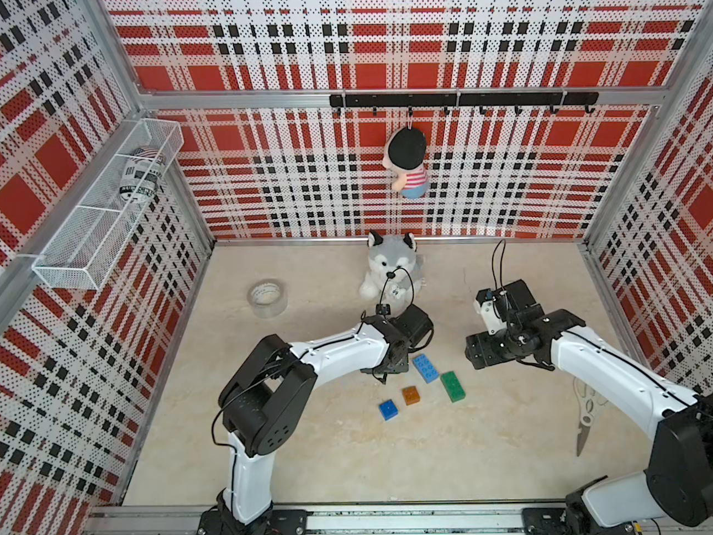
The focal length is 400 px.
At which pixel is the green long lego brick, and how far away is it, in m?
(450, 381), 0.939 m
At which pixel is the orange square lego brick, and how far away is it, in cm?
(410, 395), 91.0 cm
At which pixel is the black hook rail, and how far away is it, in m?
(409, 100), 0.900 m
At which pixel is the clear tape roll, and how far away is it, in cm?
(269, 299), 109.3 cm
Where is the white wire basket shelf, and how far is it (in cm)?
(80, 252), 69.6 cm
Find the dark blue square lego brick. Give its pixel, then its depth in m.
(389, 409), 0.885 m
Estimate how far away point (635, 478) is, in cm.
53.0
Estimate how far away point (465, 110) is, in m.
0.964
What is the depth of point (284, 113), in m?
0.963
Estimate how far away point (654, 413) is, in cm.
45.8
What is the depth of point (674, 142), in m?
0.930
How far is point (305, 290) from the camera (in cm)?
111.7
